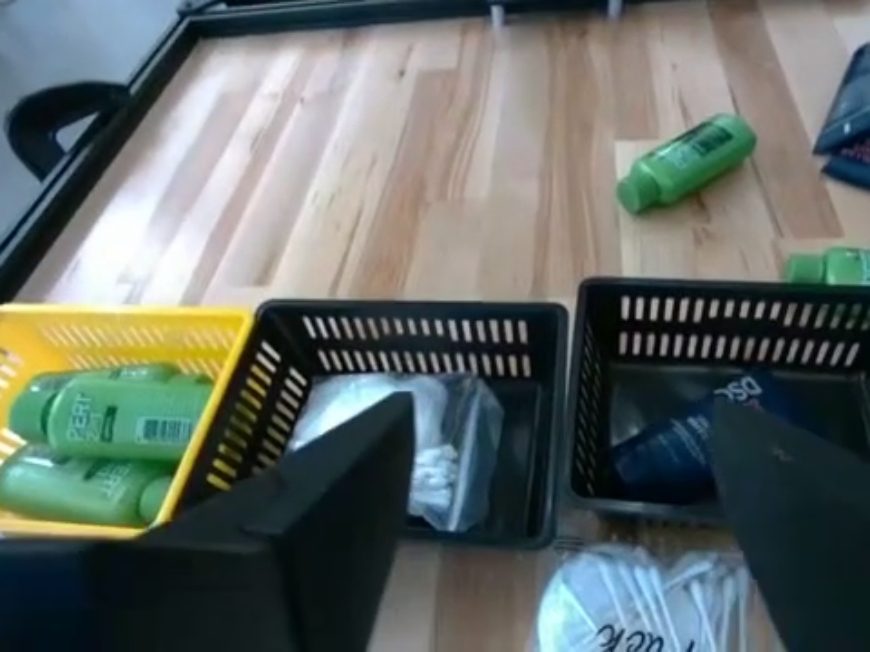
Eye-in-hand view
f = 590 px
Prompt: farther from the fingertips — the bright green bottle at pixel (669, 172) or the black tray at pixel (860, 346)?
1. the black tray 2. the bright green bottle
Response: 2

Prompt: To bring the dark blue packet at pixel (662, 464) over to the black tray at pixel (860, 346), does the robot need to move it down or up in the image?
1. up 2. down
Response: 1

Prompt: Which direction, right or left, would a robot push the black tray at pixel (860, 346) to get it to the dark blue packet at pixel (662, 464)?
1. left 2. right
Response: 1

